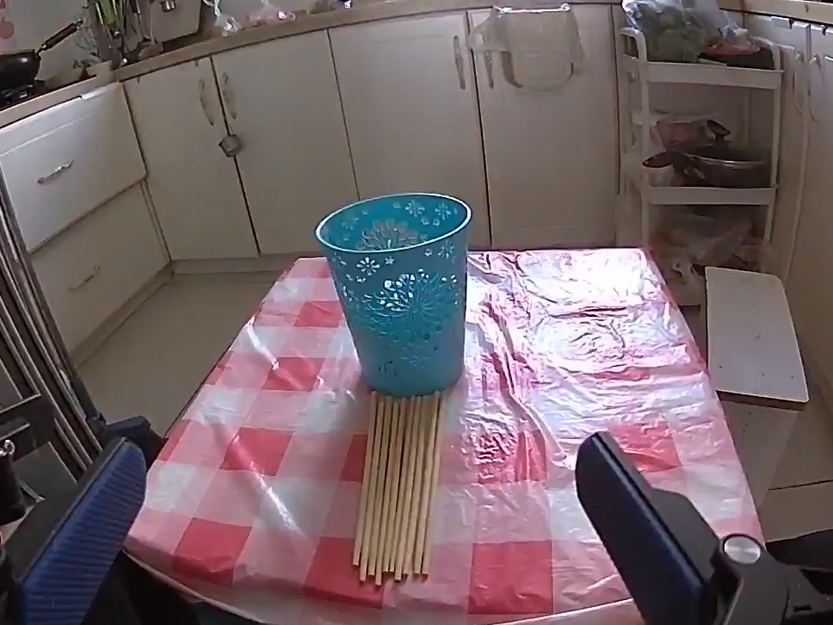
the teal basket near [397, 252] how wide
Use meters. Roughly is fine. roughly 0.11 m
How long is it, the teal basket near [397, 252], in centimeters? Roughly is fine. Looks like 19 cm.
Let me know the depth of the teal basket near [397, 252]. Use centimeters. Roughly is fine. Approximately 40 cm.
